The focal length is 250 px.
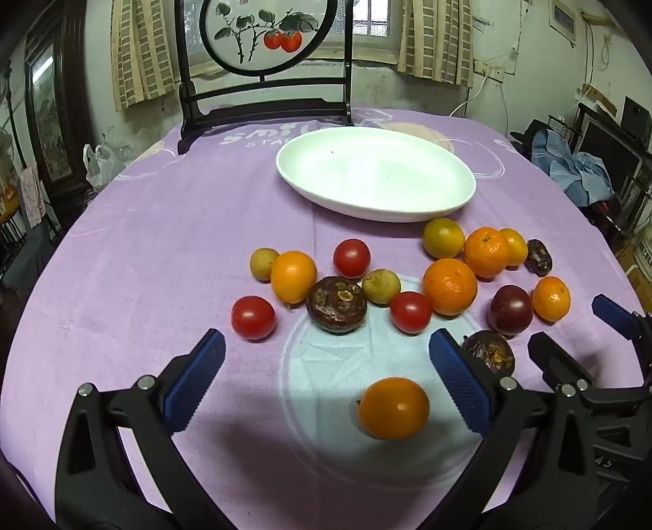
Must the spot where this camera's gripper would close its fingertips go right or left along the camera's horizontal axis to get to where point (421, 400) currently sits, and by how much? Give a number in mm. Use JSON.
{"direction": "right", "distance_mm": 48}

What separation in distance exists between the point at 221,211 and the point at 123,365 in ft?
0.628

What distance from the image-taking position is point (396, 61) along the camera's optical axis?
788 mm

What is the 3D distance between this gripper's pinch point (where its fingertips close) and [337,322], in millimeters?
30

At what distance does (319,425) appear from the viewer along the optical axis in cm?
12.5

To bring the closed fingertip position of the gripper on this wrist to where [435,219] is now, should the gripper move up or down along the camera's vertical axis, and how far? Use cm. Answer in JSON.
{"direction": "up", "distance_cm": 7.3}

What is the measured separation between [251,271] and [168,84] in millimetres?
1132

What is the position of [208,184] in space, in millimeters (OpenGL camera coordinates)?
(-160, 100, -303)

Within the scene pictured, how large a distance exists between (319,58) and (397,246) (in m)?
1.021

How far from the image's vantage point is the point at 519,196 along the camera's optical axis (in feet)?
0.970

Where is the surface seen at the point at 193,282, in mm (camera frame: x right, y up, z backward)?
(-115, -20, -195)

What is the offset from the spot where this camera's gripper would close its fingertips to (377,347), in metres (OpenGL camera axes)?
(0.036, -0.026, -0.031)

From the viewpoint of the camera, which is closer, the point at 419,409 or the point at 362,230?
the point at 419,409

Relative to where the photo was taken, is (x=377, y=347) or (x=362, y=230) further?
(x=362, y=230)

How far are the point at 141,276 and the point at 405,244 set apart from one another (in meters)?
0.259

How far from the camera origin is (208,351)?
0.296 ft

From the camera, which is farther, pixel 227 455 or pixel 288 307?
pixel 288 307

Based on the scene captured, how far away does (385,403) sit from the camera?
107 mm

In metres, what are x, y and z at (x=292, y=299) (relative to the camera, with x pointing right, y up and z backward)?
(-0.024, -0.028, -0.173)

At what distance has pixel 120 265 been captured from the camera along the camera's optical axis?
0.204 meters

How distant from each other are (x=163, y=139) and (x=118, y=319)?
0.504 meters

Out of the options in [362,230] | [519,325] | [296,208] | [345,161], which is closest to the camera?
[519,325]

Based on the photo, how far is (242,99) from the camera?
2.991ft

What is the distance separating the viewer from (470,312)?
0.583 feet

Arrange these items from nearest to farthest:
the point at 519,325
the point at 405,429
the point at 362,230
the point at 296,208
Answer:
the point at 405,429, the point at 519,325, the point at 362,230, the point at 296,208

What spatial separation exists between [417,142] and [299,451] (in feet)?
1.378

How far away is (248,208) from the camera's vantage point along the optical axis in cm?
26.5
